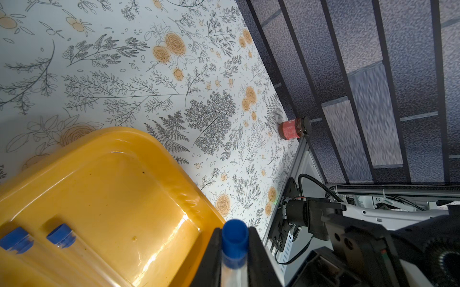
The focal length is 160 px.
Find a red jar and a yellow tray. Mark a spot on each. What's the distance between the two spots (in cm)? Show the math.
Red jar: pixel (294, 129), depth ~ 47.6 cm
Yellow tray: pixel (111, 185), depth ~ 20.3 cm
Offset in the image plane ~ 34.8 cm
Depth offset = 47.6 - 20.3 = 27.3 cm
Distance = sqrt(offset in the image plane**2 + depth offset**2) = sqrt(34.8**2 + 27.3**2) = 44.2 cm
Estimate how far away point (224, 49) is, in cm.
39.7
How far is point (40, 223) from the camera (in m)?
0.160
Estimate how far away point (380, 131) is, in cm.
51.6
